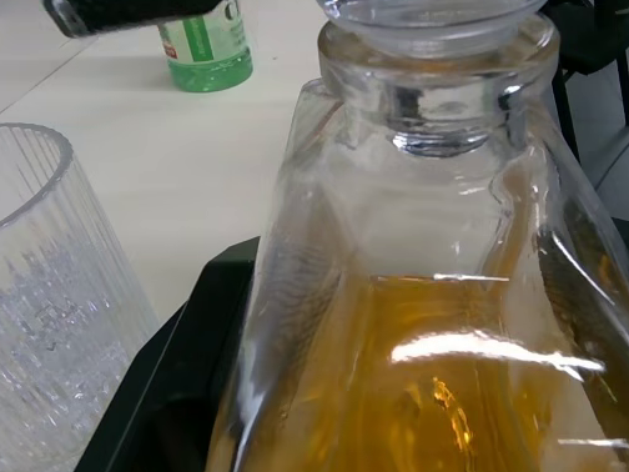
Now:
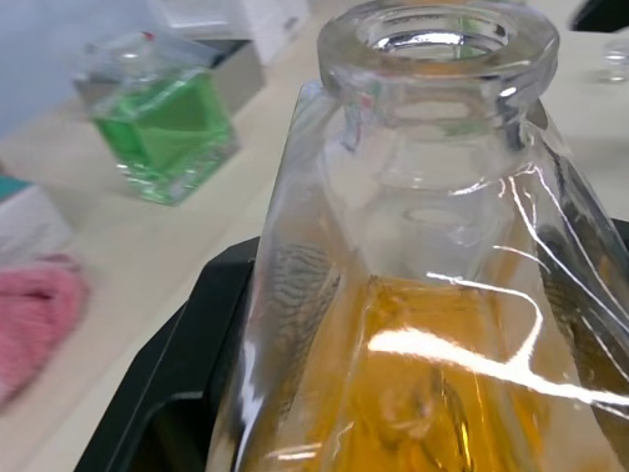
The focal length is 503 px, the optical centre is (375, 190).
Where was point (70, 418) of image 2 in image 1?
out of view
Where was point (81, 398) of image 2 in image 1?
out of view
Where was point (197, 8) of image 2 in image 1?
out of view
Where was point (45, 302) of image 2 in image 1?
out of view
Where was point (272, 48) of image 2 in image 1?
out of view
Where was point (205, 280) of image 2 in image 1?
on the gripper
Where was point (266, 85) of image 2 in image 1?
out of view
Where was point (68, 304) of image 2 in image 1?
out of view
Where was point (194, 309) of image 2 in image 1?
on the gripper
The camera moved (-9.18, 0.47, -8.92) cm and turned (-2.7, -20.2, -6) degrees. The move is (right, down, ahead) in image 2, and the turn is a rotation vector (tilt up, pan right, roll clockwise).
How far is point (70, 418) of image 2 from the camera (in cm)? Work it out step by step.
Match in image 1: out of view, so can't triangulate
Depth ≈ 26.4 cm
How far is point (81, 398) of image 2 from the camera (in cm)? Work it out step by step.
Match in image 1: out of view, so can't triangulate
Depth ≈ 27.3 cm
